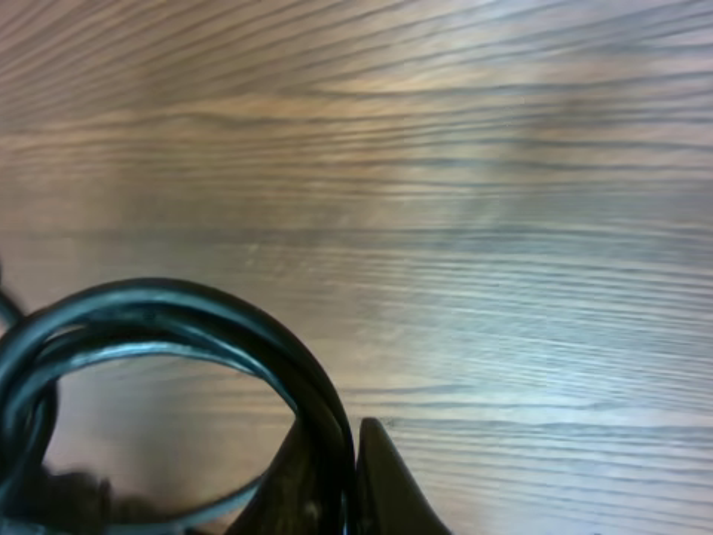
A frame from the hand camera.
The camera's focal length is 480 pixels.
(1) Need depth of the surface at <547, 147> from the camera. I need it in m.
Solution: 0.204
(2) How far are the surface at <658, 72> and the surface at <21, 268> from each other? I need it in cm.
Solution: 44.4
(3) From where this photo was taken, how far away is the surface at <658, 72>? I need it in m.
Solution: 0.179
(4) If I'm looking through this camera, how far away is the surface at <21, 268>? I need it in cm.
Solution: 38.7
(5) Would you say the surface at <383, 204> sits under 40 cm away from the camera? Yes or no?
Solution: yes
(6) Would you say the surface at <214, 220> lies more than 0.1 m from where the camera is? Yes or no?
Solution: yes
